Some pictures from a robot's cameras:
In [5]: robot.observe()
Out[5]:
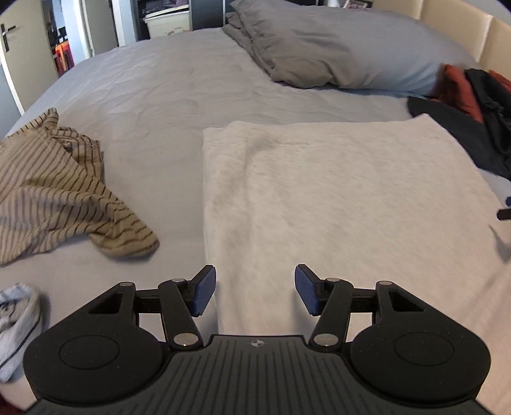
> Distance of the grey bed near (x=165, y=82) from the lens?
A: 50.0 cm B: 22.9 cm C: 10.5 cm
A: 50.0 cm
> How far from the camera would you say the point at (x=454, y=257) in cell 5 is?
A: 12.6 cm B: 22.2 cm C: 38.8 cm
B: 22.2 cm
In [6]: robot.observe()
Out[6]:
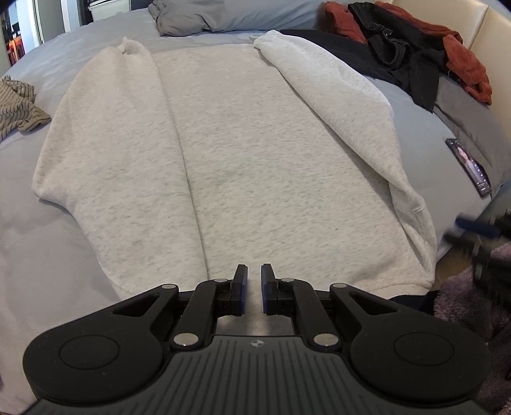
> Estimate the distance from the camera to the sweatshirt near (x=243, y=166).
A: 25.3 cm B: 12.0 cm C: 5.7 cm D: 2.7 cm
A: 25.3 cm
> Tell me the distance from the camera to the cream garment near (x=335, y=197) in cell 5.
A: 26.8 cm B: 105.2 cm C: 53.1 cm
A: 26.8 cm
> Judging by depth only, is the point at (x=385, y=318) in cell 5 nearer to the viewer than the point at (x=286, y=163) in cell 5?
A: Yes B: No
A: Yes
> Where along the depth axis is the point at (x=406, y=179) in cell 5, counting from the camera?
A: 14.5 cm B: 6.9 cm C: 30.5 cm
C: 30.5 cm
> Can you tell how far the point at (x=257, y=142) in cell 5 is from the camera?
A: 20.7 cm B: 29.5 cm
B: 29.5 cm
